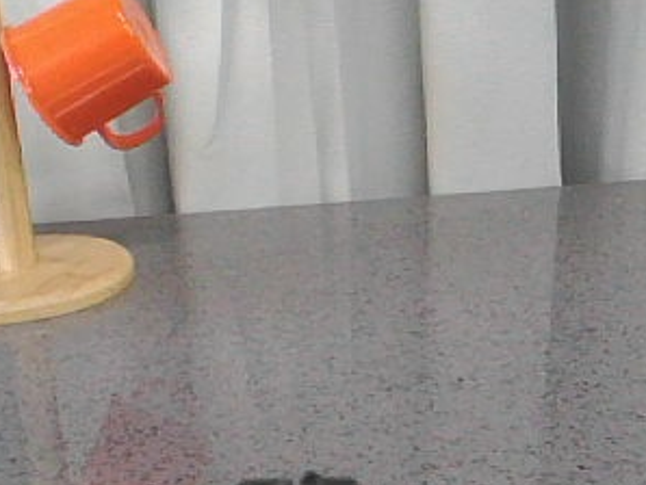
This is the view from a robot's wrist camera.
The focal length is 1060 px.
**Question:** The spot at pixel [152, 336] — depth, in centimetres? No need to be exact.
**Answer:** 53 cm

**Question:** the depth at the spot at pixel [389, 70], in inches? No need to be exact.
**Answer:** 29 in

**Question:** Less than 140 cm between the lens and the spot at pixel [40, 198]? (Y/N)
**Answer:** Y

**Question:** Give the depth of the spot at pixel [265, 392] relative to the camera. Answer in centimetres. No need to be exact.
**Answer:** 46 cm

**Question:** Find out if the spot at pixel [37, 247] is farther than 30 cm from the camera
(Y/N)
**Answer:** Y

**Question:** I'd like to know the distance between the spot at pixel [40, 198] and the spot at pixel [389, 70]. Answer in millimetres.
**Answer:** 260 mm

